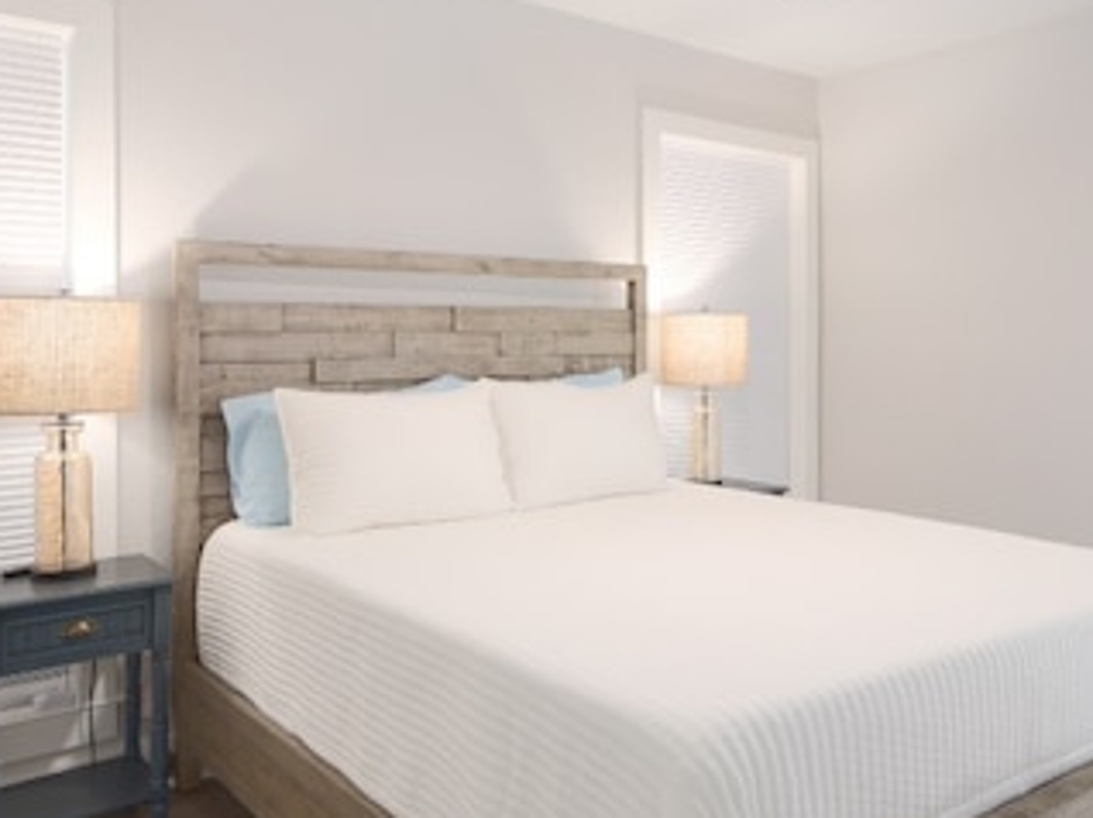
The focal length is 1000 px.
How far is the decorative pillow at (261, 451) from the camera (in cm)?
290.0
